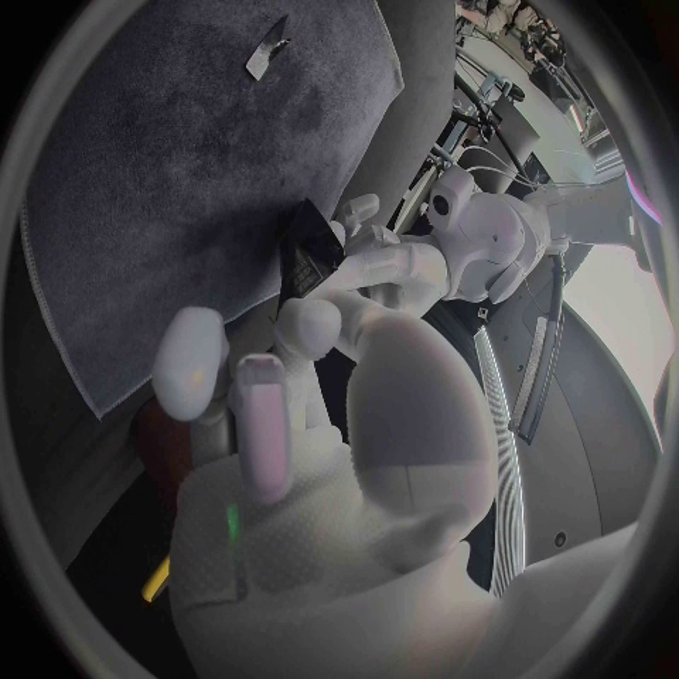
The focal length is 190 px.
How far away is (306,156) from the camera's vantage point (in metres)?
0.147

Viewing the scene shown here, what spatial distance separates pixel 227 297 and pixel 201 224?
83 millimetres

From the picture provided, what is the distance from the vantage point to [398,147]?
0.930 ft

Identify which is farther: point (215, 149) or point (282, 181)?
point (282, 181)

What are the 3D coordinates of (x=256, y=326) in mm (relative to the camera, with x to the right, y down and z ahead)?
(-123, -16, 286)

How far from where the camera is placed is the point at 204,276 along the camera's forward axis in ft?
0.457

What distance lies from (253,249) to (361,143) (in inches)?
6.77

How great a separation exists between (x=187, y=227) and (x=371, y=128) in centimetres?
22.9

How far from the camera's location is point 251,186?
124mm

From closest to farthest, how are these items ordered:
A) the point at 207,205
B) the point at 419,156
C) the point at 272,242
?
the point at 207,205, the point at 272,242, the point at 419,156

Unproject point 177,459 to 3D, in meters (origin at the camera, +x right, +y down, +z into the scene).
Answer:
(-0.155, 0.096, 0.134)

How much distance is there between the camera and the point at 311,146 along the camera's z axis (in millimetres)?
143

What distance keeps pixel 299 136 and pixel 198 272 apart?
4.91 inches

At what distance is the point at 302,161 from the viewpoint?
14.8 centimetres

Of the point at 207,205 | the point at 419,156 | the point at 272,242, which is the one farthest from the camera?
the point at 419,156

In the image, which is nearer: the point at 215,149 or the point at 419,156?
the point at 215,149

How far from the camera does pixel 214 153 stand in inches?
3.27

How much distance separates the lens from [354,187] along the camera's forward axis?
0.898ft

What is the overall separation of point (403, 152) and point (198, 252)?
0.411 metres

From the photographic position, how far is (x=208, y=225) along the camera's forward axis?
114 mm

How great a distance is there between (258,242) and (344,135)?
133 mm

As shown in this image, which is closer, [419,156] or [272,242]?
[272,242]

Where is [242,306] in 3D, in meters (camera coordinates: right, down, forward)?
(-0.112, -0.032, 0.216)
